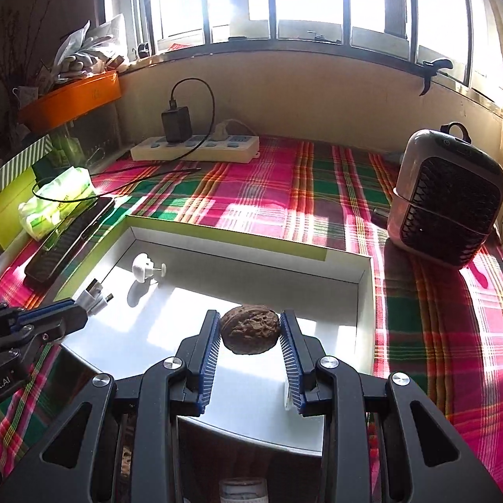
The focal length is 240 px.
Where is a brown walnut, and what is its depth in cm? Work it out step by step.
Pixel: (250, 332)
Opposite edges: (250, 304), (250, 355)
Size in the image = 355 - 304 = 51 px
Real size ≈ 2.5 cm
Depth = focal length × real size / size in the image = 240 × 2.5 / 51 = 11.8 cm
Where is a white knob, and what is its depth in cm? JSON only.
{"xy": [142, 266], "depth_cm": 20.0}
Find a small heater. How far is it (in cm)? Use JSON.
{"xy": [449, 213], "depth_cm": 16.3}
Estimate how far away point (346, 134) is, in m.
0.419
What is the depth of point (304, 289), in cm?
19.8
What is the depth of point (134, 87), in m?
0.433
